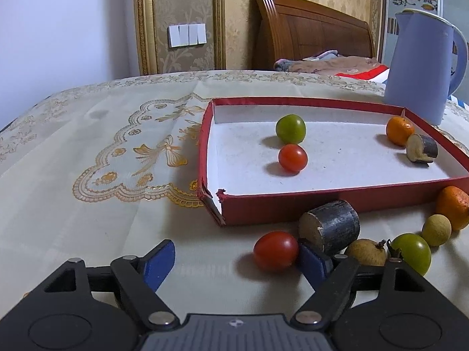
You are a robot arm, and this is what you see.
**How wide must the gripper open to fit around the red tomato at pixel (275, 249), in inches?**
1.0 in.

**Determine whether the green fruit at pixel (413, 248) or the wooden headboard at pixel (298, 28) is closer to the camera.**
The green fruit.

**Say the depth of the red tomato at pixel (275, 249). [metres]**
0.133 m.

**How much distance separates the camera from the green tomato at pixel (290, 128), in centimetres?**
26.3 cm.

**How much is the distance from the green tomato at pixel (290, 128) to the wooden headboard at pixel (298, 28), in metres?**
1.293 m.

